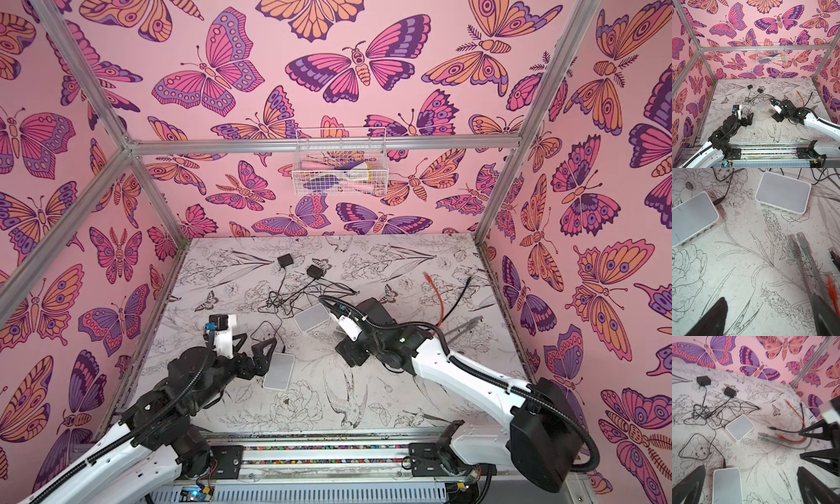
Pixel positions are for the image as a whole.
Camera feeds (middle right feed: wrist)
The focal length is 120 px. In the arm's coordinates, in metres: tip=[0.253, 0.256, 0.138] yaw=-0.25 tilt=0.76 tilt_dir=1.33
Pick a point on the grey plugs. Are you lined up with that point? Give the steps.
Grey plugs: pixel (794, 247)
Spot straight below the gripper: (769, 286)
Error right in the picture ≈ 0.049 m
Error up in the picture ≈ 0.066 m
Picture right, in the arm's axes = (cos(yaw), sin(yaw)) = (cos(-0.25), sin(-0.25)) = (0.969, -0.247)
Picture up, in the arm's axes = (-sin(yaw), cos(yaw)) = (0.247, 0.969)
Move = error right * picture right + error up * picture up = 0.049 * (0.969, -0.247) + 0.066 * (0.247, 0.969) = (0.064, 0.052) m
Target = tip + move = (0.253, 0.256) + (0.064, 0.052) = (0.317, 0.308) m
Distance to move = sqrt(0.064^2 + 0.052^2) = 0.082 m
Lined up (within 0.02 m)? 0.082 >= 0.02, so no
